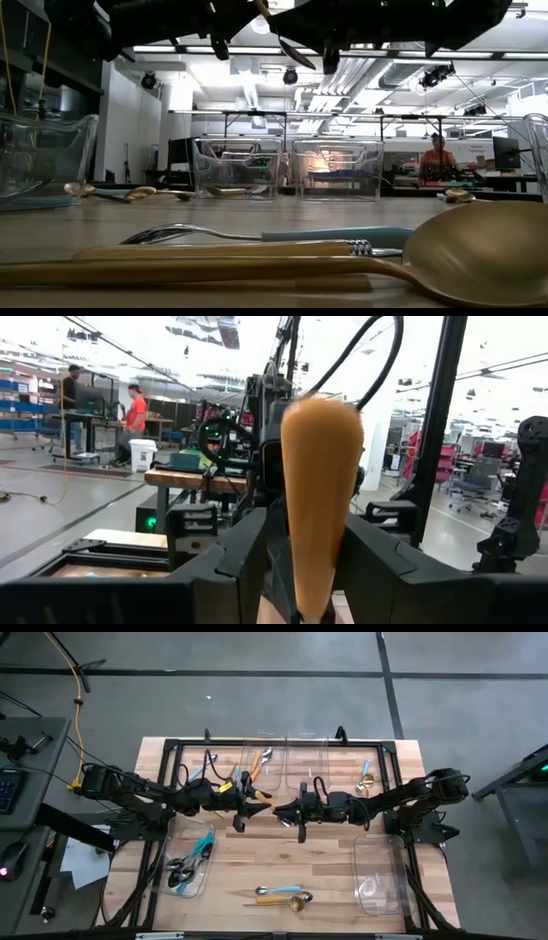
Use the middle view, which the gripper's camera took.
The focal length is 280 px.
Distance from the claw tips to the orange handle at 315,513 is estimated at 3.2 centimeters.
